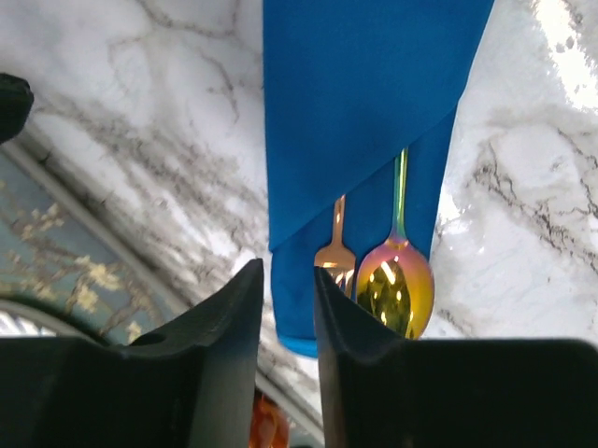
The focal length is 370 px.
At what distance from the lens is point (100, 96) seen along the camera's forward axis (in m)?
0.191

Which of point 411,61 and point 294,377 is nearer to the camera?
point 411,61

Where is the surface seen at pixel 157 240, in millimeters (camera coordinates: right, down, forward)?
(-94, 8, 239)

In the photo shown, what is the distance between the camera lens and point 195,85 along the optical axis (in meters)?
0.178

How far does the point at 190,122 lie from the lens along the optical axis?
0.189m

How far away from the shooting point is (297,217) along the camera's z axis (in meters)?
0.186

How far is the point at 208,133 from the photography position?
190mm

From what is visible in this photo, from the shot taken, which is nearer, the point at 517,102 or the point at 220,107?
the point at 517,102

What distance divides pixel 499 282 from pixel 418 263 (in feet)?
0.177

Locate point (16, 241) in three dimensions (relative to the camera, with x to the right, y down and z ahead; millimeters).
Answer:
(-202, 9, 256)

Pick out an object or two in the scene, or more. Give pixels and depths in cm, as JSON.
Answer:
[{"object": "case", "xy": [355, 112], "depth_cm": 15.2}, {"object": "fork", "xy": [334, 254], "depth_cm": 20.2}]

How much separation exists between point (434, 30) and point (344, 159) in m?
0.060

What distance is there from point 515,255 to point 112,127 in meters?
0.230

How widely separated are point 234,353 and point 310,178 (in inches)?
3.79

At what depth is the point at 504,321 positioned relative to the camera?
0.221 m

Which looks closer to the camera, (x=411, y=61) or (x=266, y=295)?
(x=411, y=61)

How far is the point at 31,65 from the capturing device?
0.189m

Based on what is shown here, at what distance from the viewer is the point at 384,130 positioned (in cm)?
15.4
